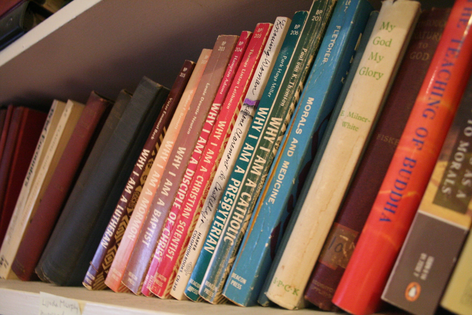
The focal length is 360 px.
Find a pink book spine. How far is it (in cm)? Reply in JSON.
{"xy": [207, 165], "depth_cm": 25.8}
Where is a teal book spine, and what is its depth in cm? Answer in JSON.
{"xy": [309, 178], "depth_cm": 22.4}
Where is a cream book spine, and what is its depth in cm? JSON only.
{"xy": [154, 179], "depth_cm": 28.4}
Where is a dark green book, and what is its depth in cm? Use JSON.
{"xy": [99, 190], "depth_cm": 30.3}
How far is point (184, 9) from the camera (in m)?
0.303
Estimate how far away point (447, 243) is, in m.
0.169
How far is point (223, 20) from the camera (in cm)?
31.7
